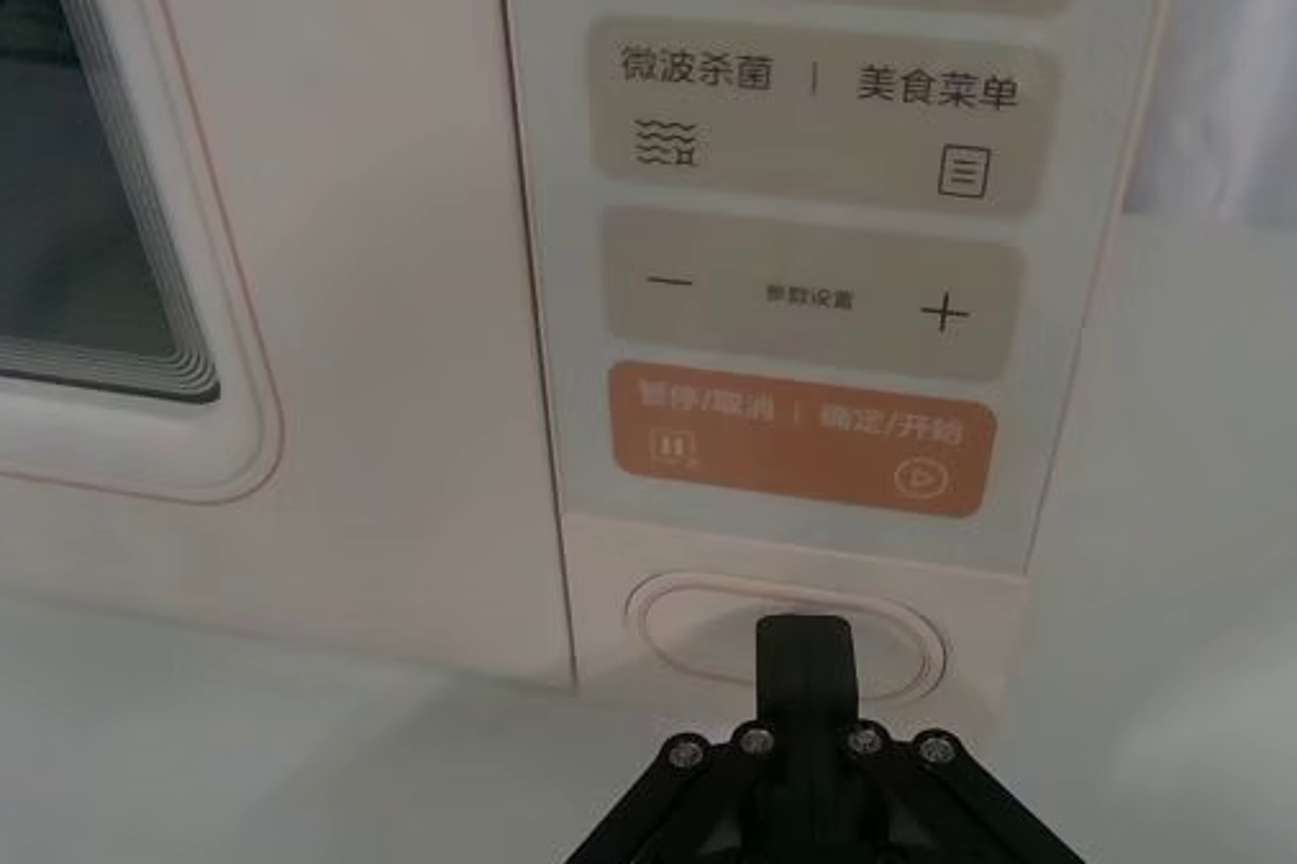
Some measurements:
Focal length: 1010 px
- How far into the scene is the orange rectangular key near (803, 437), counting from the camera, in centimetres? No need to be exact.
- The orange rectangular key near (803, 437) has a depth from the camera of 15cm.
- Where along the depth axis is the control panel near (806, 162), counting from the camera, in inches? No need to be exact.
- The control panel near (806, 162) is at a depth of 5in.
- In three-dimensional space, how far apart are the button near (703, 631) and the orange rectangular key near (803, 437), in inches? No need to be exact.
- Taking depth into account, the button near (703, 631) and the orange rectangular key near (803, 437) are 2in apart.
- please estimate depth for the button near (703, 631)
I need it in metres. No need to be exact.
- The button near (703, 631) sits 0.18m from the camera.
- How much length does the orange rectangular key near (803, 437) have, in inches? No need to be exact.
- Along its longest axis, the orange rectangular key near (803, 437) measures 2in.
